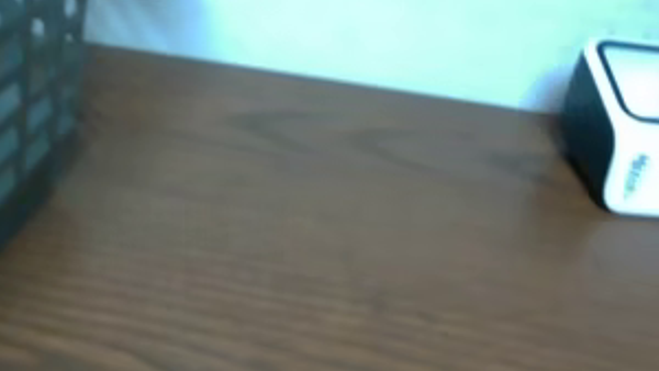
How far is the surface at x=519, y=20 from where the picture was taken? Give it in inches.

23.3 inches.

Measure how far the surface at x=635, y=275 and the surface at x=95, y=290 are from each other. Give it in inches.

12.7 inches.

I want to know how far the surface at x=286, y=82 is from the camera. Give it in inches.

23.8 inches.

What's the additional depth of the surface at x=269, y=200 compared with the surface at x=95, y=290? Give it in inches.

3.7 inches.

Estimate how far the surface at x=269, y=200 lies from the surface at x=121, y=301 in the physical scene. Give it in inches.

5.0 inches.

I want the one farther from the camera, the surface at x=179, y=170 or the surface at x=121, y=301.

The surface at x=179, y=170.

Give me the range from the camera to the surface at x=635, y=275. Give it in inches.

17.6 inches.

